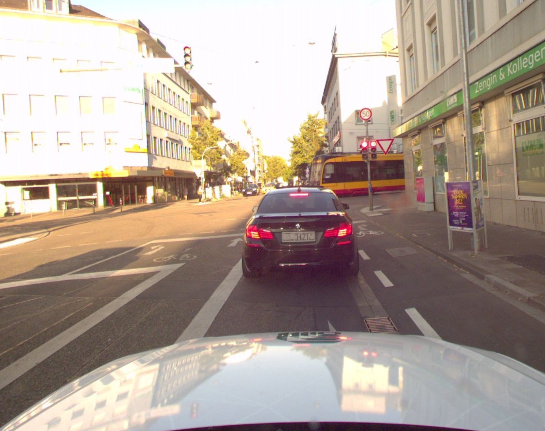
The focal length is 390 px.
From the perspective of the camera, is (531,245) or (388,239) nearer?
(531,245)

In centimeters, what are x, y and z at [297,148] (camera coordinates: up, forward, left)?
(838, 4905, -325)

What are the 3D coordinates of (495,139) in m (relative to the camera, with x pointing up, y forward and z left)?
(1.94, 9.61, -5.76)

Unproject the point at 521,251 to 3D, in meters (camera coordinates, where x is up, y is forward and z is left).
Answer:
(-0.60, 6.40, -4.20)

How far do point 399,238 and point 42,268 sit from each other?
7.88 metres

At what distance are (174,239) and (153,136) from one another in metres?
30.7

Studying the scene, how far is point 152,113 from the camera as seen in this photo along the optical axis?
40.5 m

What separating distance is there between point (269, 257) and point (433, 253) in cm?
354

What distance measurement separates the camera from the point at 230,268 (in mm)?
7524

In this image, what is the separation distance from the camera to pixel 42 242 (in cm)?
1385

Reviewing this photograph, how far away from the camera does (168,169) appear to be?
3867 cm

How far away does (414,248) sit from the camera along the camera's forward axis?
26.4 ft

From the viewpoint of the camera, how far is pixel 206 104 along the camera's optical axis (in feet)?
210

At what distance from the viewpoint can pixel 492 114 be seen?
9.60 m

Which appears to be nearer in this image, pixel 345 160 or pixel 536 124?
pixel 536 124

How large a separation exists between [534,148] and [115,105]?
114 ft

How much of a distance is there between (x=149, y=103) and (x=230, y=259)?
34.8 m

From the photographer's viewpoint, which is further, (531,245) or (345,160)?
(345,160)

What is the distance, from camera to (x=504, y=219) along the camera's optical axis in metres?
9.53

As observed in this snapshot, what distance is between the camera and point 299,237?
582cm

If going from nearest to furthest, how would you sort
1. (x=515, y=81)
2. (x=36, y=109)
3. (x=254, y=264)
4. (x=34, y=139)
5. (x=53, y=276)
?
1. (x=254, y=264)
2. (x=53, y=276)
3. (x=515, y=81)
4. (x=34, y=139)
5. (x=36, y=109)

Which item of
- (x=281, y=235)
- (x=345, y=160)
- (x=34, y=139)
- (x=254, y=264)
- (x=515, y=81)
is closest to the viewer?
(x=281, y=235)

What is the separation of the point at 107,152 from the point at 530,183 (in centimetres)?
3407
